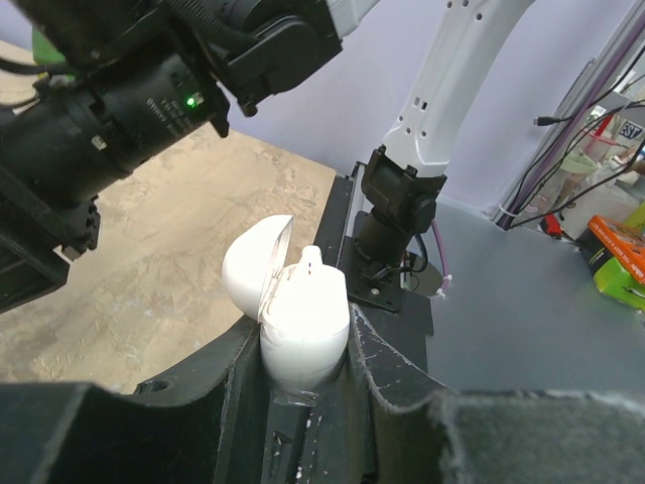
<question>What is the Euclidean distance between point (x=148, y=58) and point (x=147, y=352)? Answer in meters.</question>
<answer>Approximately 0.230 m</answer>
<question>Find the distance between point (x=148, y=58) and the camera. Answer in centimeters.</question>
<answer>Approximately 19.9 cm</answer>
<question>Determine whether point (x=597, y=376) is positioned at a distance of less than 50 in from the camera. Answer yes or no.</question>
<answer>Yes</answer>
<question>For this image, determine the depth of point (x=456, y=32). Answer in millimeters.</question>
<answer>Approximately 339 mm</answer>
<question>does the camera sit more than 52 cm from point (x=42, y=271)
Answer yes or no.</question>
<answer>No</answer>
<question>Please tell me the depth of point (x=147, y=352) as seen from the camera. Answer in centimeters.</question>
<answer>Approximately 32.4 cm</answer>
